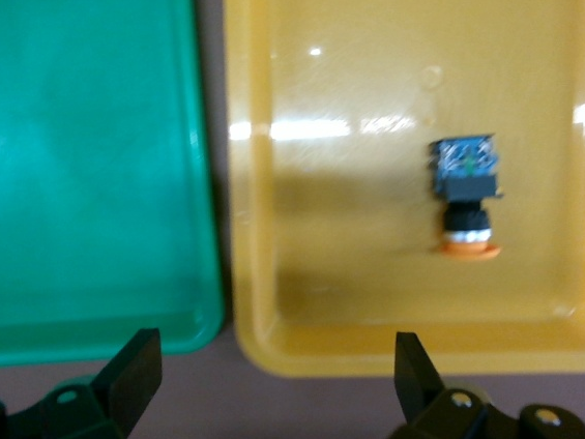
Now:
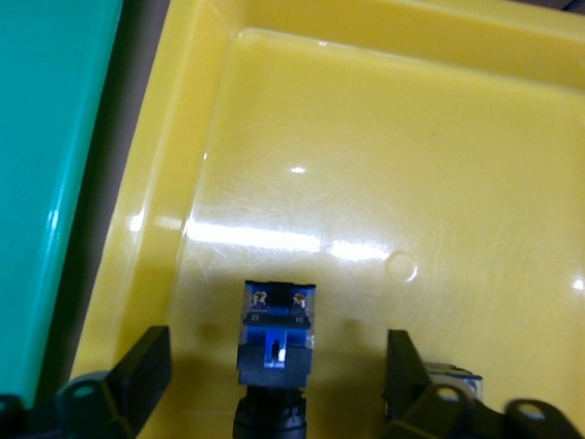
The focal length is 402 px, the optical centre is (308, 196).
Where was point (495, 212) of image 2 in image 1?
[497, 22]
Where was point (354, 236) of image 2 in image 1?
[391, 62]
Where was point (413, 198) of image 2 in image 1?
[432, 24]
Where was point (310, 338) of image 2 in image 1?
moved
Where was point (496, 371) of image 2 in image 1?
[507, 139]
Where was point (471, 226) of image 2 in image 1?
[479, 36]
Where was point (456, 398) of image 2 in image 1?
on the gripper
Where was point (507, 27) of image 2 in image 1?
out of view
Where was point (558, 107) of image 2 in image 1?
out of view
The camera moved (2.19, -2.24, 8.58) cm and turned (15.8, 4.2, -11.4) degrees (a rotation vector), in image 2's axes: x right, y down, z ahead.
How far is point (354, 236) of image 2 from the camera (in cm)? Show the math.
In image 1: (391, 62)
Lens distortion: small
Corrected for the turn = (391, 62) rotated by (-15.8, -4.2, 11.4) degrees = (370, 193)
Shift in y = 193 − 236 = -43 px
Pixels from centre = 193 − 196 = -3 px
Depth = (focal length × move down − pixels from centre × move ahead) / shift = (402 × (-2.24) − (-3) × 8.58) / (-43) = (-900.48 − (-25.74)) / (-43) = -874.74 / (-43) = 20.3 cm
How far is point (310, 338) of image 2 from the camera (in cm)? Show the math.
In image 1: it moved, so can't triangulate
Estimated depth ≈ 15.9 cm
